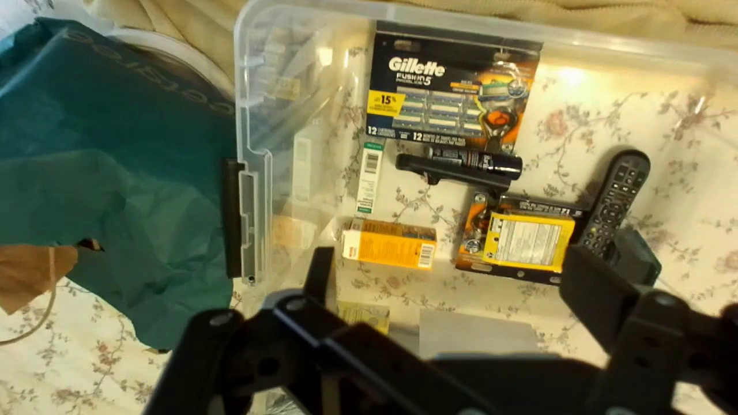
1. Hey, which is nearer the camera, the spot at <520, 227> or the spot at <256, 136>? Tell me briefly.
Should be the spot at <256, 136>.
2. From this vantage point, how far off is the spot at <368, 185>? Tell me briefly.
About 0.58 meters from the camera.
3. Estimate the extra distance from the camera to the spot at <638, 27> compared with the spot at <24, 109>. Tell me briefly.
Depth difference is 0.12 meters.
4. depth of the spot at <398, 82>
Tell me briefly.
Around 0.54 meters.
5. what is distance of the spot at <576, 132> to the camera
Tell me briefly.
Estimated at 0.57 meters.
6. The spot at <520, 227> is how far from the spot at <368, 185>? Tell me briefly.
About 0.22 meters apart.
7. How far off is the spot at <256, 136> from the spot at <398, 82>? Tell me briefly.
Best guess: 0.25 meters.
